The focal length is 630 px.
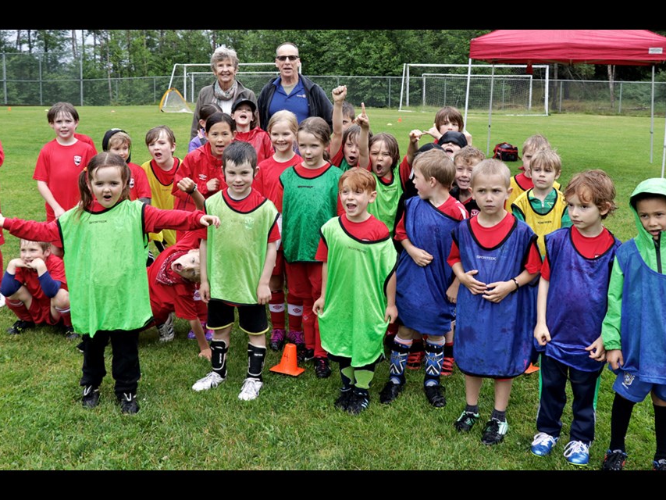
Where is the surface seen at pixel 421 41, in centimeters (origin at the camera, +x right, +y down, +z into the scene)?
(662, -1568, 4723)

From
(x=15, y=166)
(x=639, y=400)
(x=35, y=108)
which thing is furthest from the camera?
(x=35, y=108)

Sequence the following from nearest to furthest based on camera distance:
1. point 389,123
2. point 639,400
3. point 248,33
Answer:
point 639,400 → point 389,123 → point 248,33

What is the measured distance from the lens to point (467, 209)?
4829mm

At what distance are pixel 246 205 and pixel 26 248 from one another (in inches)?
87.8

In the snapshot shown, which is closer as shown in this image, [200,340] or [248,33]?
[200,340]

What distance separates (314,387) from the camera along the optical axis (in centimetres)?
464

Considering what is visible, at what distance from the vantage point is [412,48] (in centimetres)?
4691

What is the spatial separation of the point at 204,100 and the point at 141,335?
8.15 feet

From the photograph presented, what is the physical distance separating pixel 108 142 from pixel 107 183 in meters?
1.84

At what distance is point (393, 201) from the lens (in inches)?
189

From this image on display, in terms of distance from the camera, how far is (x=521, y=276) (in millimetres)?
3739

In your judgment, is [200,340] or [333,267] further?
[200,340]

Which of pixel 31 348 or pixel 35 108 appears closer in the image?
pixel 31 348

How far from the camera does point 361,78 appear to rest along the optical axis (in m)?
38.9

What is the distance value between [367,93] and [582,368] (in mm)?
36879

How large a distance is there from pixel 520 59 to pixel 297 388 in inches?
465

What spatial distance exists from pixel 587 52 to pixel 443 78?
25260 mm

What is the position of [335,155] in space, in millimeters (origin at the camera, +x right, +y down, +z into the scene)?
(19, -786, 5247)

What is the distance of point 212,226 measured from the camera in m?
4.36

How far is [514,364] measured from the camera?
3.82 meters

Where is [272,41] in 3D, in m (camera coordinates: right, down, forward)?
(-4.67, -15.94, 48.03)

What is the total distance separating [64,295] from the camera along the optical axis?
5.32m
